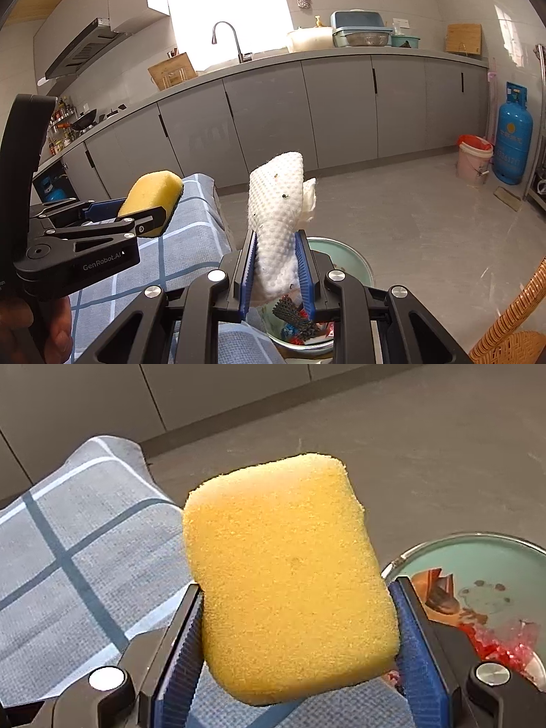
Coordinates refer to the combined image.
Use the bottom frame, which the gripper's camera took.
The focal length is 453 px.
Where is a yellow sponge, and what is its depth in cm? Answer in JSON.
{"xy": [289, 577], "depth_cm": 11.2}
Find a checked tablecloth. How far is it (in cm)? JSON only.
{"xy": [22, 584], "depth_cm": 30.9}
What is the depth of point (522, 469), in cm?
97.3
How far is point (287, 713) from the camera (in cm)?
21.2
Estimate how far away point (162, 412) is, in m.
1.151
